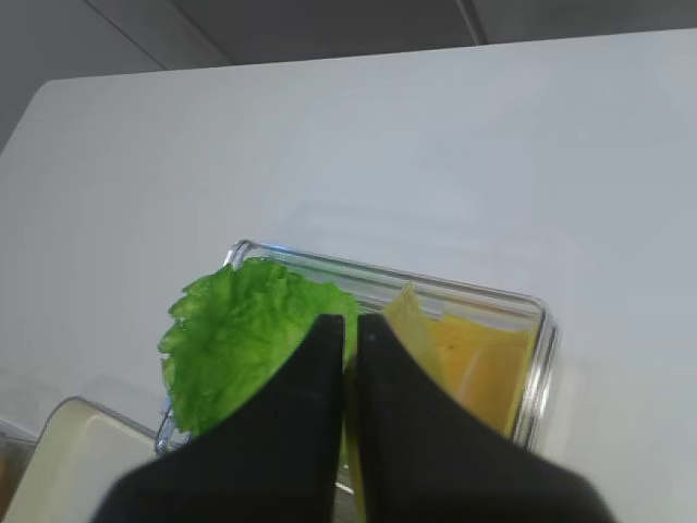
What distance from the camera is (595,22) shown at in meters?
0.656

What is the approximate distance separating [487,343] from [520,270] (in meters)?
0.072

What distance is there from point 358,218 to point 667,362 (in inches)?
8.31

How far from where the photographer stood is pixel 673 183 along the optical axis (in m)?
0.292

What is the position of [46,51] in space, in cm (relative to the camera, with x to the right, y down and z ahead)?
(-61.2, -38.7, 107.4)

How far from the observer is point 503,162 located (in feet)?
1.144

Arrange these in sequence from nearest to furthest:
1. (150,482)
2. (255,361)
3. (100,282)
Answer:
(150,482) → (255,361) → (100,282)

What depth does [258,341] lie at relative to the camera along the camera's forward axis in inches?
12.99

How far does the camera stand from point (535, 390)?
0.762 feet

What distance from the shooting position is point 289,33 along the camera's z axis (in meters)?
1.112

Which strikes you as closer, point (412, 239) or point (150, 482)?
point (150, 482)

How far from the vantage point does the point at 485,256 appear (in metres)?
0.329

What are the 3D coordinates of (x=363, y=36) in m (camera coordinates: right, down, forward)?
(0.021, -0.377, 0.966)

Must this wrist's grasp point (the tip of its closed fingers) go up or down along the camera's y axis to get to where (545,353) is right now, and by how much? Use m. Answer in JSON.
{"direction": "down", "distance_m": 0.023}

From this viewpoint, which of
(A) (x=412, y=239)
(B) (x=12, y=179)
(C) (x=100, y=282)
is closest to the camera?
(A) (x=412, y=239)

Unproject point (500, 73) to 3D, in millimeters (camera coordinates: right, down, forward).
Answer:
(105, -121, 377)

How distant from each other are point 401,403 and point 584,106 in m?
0.312

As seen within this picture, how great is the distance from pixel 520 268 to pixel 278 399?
260 mm

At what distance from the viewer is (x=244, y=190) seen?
0.465 m

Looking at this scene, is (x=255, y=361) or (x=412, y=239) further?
(x=412, y=239)

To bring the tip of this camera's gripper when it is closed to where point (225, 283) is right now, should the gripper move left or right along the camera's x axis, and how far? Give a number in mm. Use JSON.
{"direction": "left", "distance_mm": 74}

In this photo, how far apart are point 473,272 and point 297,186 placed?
17.2 centimetres

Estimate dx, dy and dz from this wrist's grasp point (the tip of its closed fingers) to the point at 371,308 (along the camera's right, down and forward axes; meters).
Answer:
(0.013, 0.013, 0.195)

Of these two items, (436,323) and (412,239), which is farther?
(412,239)

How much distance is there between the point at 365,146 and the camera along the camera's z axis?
0.415m

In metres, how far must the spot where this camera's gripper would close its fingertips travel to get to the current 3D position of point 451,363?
0.157

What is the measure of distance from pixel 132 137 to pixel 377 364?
574 millimetres
